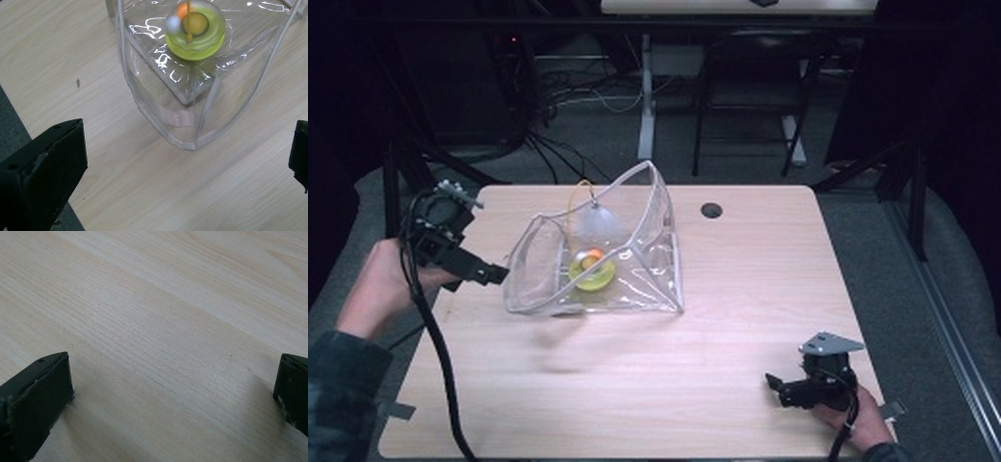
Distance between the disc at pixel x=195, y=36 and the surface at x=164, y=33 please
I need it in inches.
3.0 inches.
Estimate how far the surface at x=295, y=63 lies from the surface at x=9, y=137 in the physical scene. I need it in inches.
46.6 inches.
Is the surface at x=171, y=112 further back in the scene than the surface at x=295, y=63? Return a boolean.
False
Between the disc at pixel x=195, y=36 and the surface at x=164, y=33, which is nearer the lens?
The disc at pixel x=195, y=36.
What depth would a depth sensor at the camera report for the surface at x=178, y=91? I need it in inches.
12.9 inches.
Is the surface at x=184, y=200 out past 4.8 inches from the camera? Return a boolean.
True
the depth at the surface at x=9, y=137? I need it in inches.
41.2 inches.
